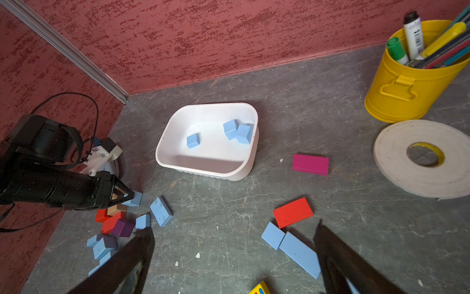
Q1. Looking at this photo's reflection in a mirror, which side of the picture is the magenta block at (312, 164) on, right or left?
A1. left

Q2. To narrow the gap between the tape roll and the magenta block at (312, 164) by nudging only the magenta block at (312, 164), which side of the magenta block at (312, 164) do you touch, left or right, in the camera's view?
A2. left

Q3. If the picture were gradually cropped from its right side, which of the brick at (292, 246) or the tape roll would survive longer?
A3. the brick

